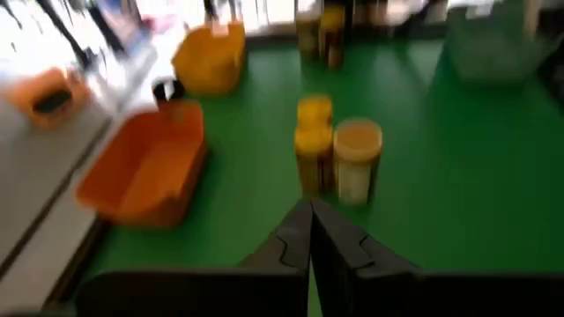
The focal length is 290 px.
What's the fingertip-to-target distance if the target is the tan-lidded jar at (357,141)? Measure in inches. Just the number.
10.1

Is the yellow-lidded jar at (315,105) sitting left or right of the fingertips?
right

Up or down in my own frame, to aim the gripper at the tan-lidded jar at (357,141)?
down

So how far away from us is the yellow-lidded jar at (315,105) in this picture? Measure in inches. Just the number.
15.6

